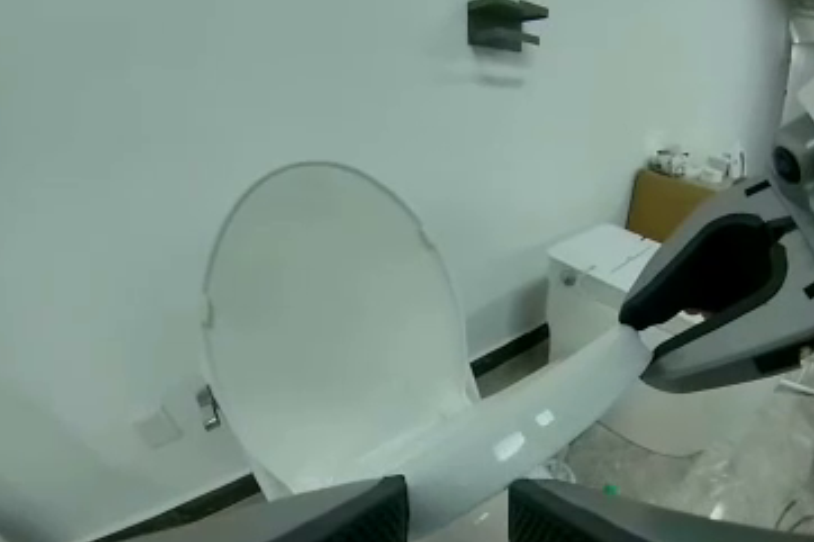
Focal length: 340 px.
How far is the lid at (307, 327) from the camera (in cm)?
43.5
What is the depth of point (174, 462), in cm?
63.9
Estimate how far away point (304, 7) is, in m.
0.444
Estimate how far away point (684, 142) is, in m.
1.438
